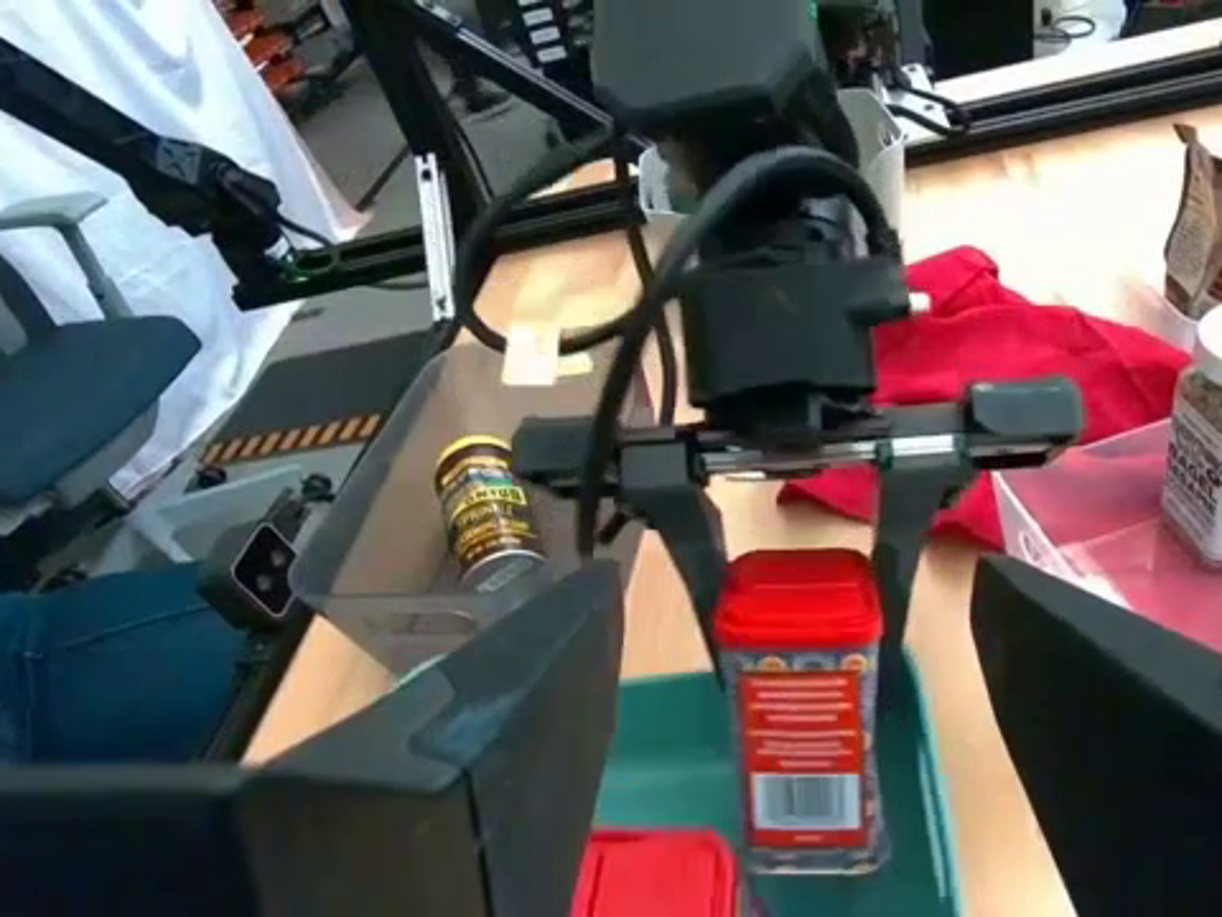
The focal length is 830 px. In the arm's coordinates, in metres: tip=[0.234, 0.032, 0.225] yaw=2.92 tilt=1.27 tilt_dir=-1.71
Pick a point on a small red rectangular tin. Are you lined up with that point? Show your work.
Small red rectangular tin: at (798, 714)
Going straight down, the gripper lands: below the picture
Gap right in the picture ≈ -0.017 m
Gap up in the picture ≈ 0.064 m
Picture right, in the arm's axes = (cos(yaw), sin(yaw)) = (cos(2.92), sin(2.92)) = (-0.976, 0.220)
Picture up, in the arm's axes = (-sin(yaw), cos(yaw)) = (-0.220, -0.976)
Move = gap right × picture right + gap up × picture up = -0.017 × (-0.976, 0.220) + 0.064 × (-0.220, -0.976) = (0.003, -0.066) m
New position = tip + move = (0.234, 0.032) + (0.003, -0.066) = (0.237, -0.034) m
Length of the move = √(0.003² + (-0.066)²) = 0.066 m
Lined up (within 0.02 m)? 0.066 ≥ 0.02, so no
